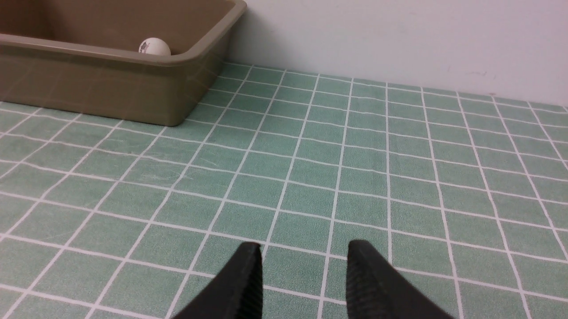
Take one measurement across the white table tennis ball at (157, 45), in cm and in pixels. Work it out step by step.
True size ≈ 3.5 cm
Opposite edges: (140, 44), (168, 47)
Size in pixels = √((168 − 140)² + (47 − 44)²) = 28 px
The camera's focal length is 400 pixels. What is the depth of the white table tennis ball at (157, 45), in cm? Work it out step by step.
Depth = focal length × true size / size in pixels = 400 × 3.5 / 28 = 50.0 cm
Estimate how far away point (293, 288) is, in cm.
28.2
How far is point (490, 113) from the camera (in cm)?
51.8
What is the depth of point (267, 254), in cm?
30.5
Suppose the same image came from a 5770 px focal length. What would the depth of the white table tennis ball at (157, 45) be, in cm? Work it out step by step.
Depth = focal length × true size / size in pixels = 5770 × 3.5 / 28 = 721.2 cm
